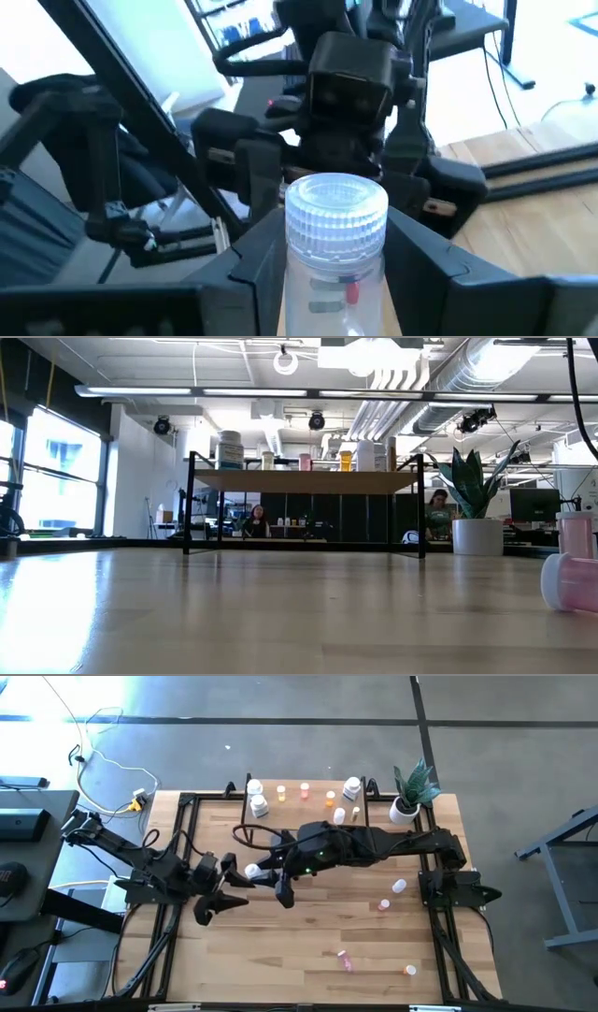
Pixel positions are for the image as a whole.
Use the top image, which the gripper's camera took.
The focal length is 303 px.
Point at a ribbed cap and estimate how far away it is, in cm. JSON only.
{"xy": [336, 222], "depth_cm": 7.9}
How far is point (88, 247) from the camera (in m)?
2.261
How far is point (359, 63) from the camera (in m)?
0.157
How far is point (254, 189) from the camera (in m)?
0.182
